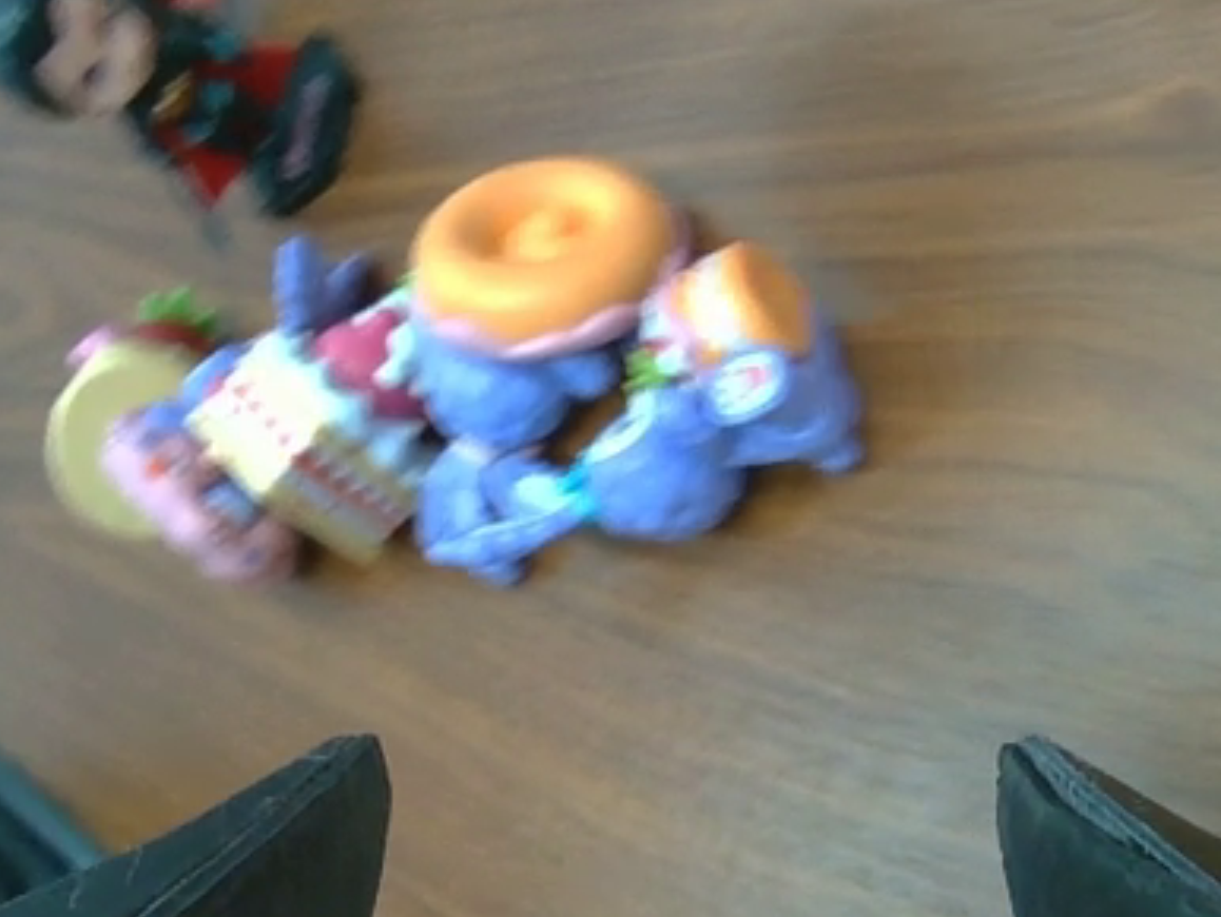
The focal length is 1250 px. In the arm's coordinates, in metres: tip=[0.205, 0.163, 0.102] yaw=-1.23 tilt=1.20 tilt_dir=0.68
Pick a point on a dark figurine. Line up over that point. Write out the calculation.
Dark figurine: at (223, 109)
Going straight down, the gripper lands at: (1022, 791)
Gap right in the image ≈ -0.228 m
Gap up in the image ≈ 0.208 m
Image right, in the arm's axes = (cos(yaw), sin(yaw)) = (cos(-1.23), sin(-1.23)) = (0.334, -0.942)
Image up, in the arm's axes = (-sin(yaw), cos(yaw)) = (0.942, 0.334)
Move = gap right × image right + gap up × image up = -0.228 × (0.334, -0.942) + 0.208 × (0.942, 0.334) = (0.120, 0.284) m
Goal = tip + move = (0.205, 0.163) + (0.120, 0.284) = (0.325, 0.447) m
Length of the move = √(0.120² + 0.284²) = 0.308 m
Lined up before the move (within 0.02 m)? 0.308 ≥ 0.02, so no
